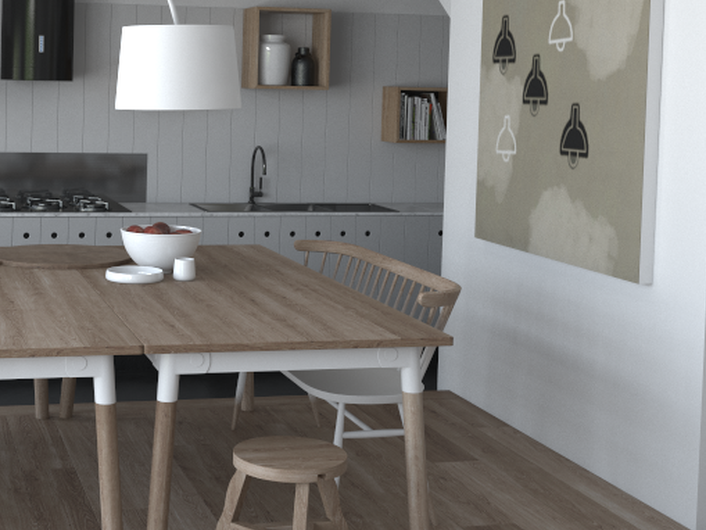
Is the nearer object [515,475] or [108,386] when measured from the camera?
[108,386]

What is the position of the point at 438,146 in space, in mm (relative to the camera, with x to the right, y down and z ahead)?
(543, -761, 7953)

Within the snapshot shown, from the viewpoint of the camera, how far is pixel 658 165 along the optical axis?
4575mm

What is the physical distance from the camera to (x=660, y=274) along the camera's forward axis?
459 centimetres

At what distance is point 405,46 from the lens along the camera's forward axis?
777 cm

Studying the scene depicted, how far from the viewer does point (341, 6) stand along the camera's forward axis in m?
7.59

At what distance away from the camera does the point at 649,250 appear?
15.1ft

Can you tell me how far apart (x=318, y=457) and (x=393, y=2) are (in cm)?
474

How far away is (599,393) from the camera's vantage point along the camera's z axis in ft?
16.4

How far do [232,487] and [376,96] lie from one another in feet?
14.8

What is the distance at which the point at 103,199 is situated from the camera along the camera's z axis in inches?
285

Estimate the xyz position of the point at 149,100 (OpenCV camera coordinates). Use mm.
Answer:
(-687, -553, 4082)

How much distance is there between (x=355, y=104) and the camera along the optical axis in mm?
7708

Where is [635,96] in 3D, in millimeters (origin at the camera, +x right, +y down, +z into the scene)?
(1012, -615, 4576)

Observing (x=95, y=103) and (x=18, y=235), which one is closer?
(x=18, y=235)

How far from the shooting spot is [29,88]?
698 centimetres

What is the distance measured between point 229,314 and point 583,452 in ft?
6.06

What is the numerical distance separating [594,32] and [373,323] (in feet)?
5.44

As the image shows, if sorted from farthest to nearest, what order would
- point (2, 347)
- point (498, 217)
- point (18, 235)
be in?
point (18, 235) → point (498, 217) → point (2, 347)

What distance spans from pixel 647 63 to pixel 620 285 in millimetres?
855

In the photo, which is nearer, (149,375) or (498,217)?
(498,217)

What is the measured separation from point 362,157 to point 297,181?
0.45 m

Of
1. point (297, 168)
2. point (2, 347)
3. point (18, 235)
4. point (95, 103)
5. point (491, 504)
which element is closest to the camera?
point (2, 347)
